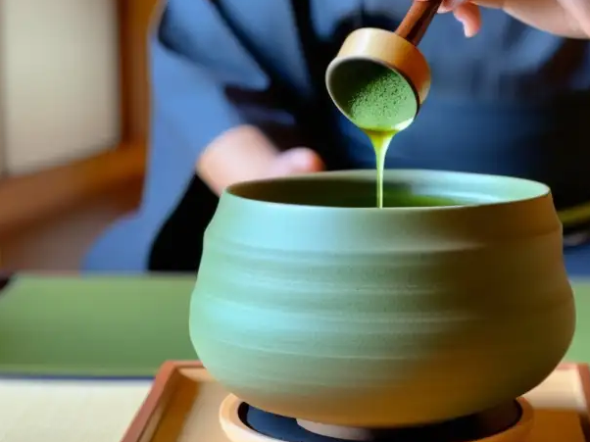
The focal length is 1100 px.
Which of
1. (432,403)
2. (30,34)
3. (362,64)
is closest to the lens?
(432,403)

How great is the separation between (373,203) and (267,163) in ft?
1.95

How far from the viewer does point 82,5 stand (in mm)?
3777

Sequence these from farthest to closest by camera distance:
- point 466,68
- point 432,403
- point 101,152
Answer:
point 101,152 > point 466,68 > point 432,403

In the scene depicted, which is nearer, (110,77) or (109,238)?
(109,238)

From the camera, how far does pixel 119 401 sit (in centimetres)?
74

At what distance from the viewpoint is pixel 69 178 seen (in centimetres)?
359

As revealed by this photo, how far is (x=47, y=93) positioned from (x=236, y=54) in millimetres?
2210

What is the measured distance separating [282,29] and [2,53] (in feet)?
6.00

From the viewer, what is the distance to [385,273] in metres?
0.48

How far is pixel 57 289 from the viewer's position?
1091 millimetres

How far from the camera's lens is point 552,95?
1.28m

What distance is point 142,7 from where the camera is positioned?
4.09 m

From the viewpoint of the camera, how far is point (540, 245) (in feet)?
1.69

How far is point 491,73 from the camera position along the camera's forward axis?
128 cm

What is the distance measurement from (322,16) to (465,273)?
94 cm

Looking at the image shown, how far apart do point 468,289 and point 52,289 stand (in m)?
0.68

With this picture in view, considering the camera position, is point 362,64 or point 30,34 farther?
point 30,34

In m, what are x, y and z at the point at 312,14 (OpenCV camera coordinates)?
(0.02, -0.26, 1.41)

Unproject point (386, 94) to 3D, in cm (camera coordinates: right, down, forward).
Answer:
(5, -7, 63)

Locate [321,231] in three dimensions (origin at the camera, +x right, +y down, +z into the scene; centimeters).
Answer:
(1, 0, 49)

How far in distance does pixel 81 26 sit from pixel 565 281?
11.2 feet

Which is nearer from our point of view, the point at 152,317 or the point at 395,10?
the point at 152,317
